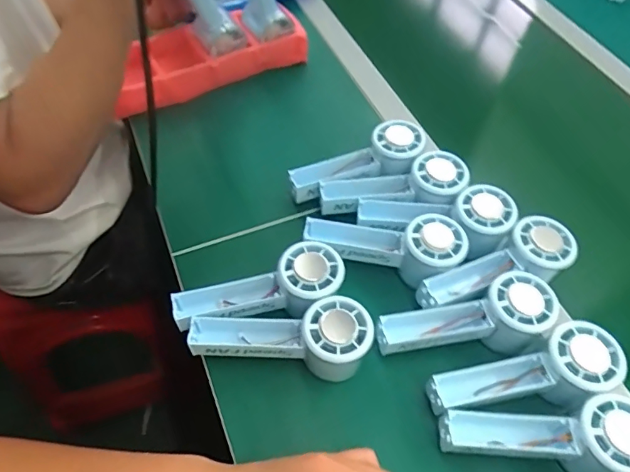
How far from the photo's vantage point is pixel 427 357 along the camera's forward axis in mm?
425

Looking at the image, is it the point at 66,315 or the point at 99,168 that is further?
the point at 66,315

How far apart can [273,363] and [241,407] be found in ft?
0.169

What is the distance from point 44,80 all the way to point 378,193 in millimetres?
330

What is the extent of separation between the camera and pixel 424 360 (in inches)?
16.72

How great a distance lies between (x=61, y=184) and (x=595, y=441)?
1.618 ft

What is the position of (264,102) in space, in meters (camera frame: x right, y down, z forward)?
(-0.073, -0.195, 0.704)

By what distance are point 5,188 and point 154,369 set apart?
59.7 cm

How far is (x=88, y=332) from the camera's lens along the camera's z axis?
2.711ft

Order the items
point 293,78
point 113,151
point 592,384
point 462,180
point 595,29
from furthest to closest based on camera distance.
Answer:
point 595,29, point 293,78, point 113,151, point 462,180, point 592,384

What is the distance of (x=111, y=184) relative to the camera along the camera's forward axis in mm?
636

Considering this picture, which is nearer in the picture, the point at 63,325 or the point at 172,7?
the point at 172,7

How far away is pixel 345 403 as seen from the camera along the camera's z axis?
0.426 m

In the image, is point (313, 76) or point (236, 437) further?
point (313, 76)

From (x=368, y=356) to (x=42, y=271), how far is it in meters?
0.446

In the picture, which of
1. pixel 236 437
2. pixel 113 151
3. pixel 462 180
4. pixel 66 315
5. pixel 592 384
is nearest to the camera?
pixel 592 384

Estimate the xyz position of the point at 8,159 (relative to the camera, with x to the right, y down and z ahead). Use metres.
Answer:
(-0.256, -0.064, 0.399)

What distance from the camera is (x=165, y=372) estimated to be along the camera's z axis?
3.114 ft

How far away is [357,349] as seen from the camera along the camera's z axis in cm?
38.2

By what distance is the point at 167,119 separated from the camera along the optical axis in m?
0.646

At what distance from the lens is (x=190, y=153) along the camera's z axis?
0.717 meters

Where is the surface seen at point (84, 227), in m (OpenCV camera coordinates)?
(-0.296, -0.011, 0.616)

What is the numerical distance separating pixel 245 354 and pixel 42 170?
0.791ft
